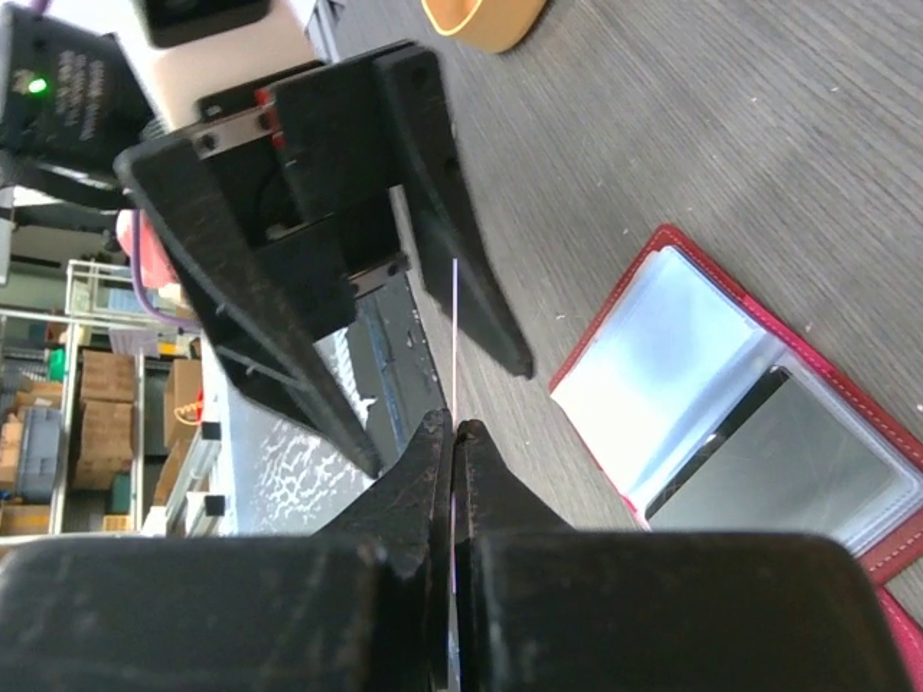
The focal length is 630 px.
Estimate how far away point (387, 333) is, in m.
0.498
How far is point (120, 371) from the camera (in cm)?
414.2
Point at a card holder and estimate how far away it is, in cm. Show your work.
Position in the image: (729, 454)
Edge pixels: (595, 319), (889, 577)
Span in pixels = sqrt((889 - 595)**2 + (577 - 319)**2) = 391 px
Real span ~ 15.7 cm
Distance = focal length * real span / span in pixels = 630 * 15.7 / 391 = 25.3 cm
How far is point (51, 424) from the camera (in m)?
3.548
